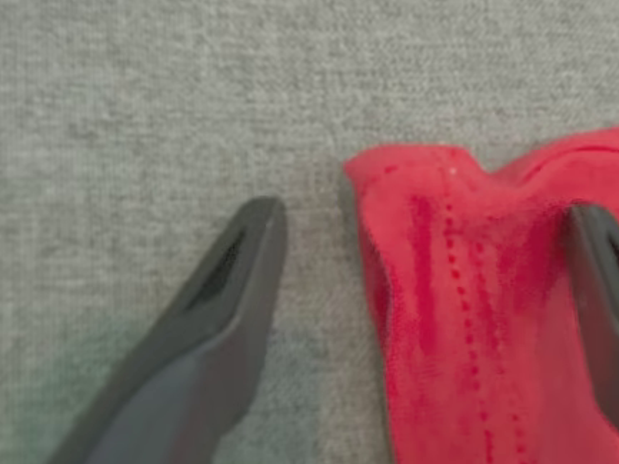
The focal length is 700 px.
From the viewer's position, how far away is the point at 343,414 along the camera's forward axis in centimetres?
9.6

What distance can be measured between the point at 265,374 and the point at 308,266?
16mm

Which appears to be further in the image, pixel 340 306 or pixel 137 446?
pixel 340 306

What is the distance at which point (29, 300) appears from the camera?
91mm

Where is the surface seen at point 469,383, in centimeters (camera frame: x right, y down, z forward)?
(2.3, 2.1, 9.8)

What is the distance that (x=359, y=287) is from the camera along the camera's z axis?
0.330 ft

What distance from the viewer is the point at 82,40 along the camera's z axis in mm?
99

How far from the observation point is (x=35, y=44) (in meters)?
0.10

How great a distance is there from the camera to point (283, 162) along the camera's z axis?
0.10m

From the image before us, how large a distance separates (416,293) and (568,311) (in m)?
0.03

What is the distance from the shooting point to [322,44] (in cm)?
10.6

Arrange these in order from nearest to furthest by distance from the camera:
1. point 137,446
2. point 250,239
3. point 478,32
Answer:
point 137,446, point 250,239, point 478,32

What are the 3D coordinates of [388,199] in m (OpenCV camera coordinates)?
(0.011, -0.005, 0.099)

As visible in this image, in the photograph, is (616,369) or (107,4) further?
(107,4)

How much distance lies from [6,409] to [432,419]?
5.3 centimetres

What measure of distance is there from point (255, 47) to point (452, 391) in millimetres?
58

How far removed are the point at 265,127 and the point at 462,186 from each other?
0.03 meters

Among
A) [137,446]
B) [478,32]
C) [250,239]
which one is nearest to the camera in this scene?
[137,446]

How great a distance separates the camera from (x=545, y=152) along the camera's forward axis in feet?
0.35

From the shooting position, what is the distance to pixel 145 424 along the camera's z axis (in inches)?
2.86

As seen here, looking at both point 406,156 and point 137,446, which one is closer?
point 137,446

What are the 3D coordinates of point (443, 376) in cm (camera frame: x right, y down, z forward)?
(1.9, 2.0, 9.8)

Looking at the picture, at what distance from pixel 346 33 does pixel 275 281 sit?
0.136 feet
